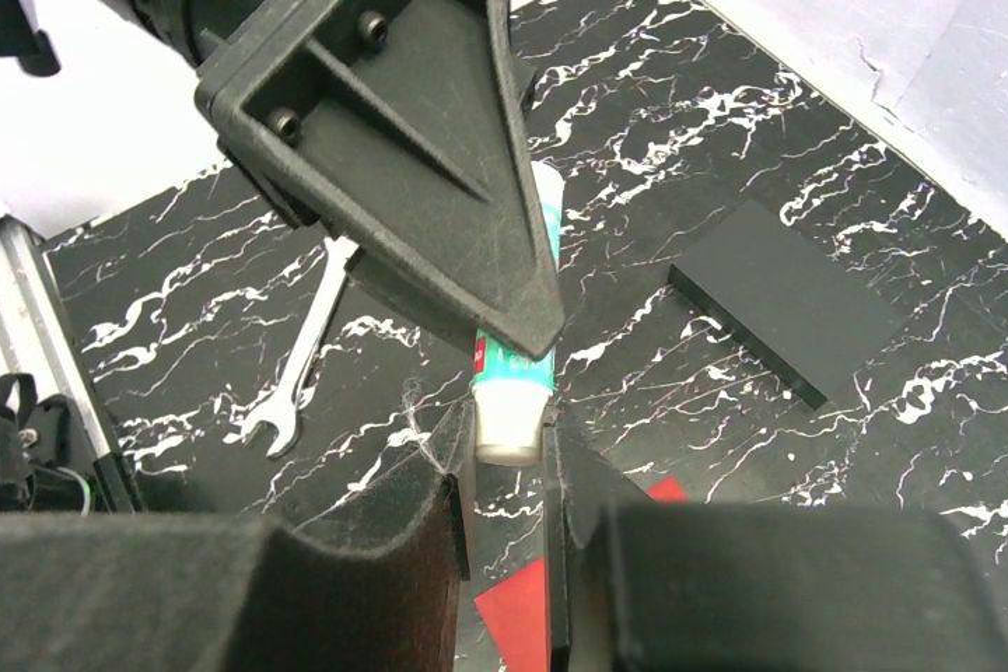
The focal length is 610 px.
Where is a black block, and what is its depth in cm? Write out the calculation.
Pixel: (801, 311)
Endpoints: (710, 233), (861, 366)
Size in pixels = sqrt((861 - 710)^2 + (366 - 233)^2) = 201 px
True size: about 15.6 cm
Distance = focal length * true size / size in pixels = 610 * 15.6 / 201 = 47.3 cm
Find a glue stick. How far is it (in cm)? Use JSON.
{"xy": [511, 378], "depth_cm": 13.9}
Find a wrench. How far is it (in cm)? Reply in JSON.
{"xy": [277, 412], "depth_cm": 47.3}
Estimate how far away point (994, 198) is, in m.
0.528
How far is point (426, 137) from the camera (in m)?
0.137
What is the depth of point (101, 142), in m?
0.564
